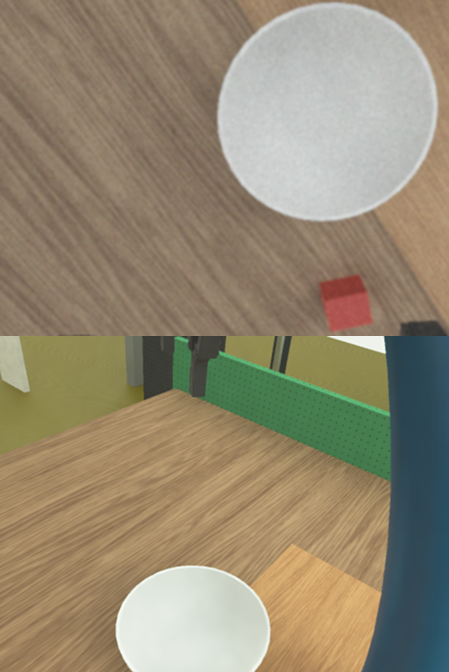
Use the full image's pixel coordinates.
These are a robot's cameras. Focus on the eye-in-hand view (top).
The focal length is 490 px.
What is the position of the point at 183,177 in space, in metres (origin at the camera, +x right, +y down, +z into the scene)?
(-0.039, 0.009, 0.471)

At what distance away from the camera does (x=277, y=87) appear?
1.425 feet

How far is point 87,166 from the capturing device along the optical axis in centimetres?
47.1

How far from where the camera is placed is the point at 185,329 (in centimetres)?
52.1

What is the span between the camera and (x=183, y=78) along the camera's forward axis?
0.443 m

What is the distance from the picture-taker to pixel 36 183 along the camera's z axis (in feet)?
1.568

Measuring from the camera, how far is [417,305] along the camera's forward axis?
50.3 centimetres

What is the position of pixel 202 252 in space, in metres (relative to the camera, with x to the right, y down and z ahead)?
(-0.021, 0.085, 0.493)

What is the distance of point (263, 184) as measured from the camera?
1.368ft

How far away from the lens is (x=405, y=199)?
466 mm

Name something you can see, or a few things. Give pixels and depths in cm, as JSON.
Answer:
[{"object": "block", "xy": [345, 302], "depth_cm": 46.4}, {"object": "bowl", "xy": [326, 111], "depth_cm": 44.0}]
